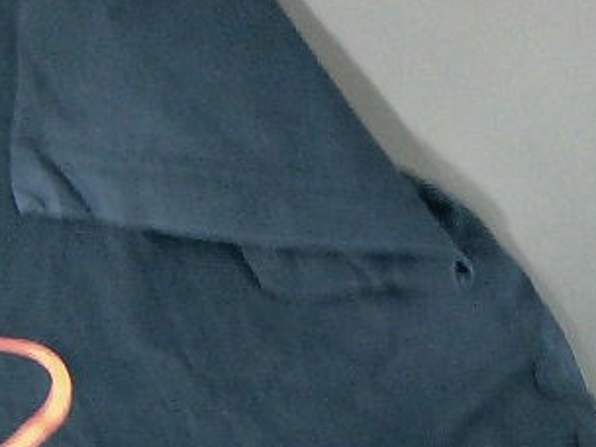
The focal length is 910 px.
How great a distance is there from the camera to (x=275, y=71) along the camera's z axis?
13.14 inches

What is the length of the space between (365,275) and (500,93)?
0.080 metres

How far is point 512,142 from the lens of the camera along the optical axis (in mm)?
316

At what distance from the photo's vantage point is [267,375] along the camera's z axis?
13.27 inches

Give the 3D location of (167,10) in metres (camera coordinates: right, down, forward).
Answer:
(-0.046, -0.076, 0.343)

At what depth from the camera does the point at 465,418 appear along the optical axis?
0.316m

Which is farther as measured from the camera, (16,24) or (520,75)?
(16,24)

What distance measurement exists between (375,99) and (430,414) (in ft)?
0.381

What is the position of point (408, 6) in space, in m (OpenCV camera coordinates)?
(0.040, -0.077, 0.332)

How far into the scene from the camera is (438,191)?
0.322 meters

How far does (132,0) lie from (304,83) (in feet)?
0.230

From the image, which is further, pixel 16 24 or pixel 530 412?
pixel 16 24

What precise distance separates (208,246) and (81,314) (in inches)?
2.18

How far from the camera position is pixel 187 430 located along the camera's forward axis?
340 mm

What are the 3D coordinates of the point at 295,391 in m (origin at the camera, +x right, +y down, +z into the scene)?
(-0.001, 0.062, 0.334)

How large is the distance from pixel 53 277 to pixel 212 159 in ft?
0.262

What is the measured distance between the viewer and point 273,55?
335mm

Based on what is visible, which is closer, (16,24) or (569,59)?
(569,59)

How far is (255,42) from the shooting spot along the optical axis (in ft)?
1.104

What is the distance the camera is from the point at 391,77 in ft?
1.086

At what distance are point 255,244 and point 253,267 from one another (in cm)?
1.0
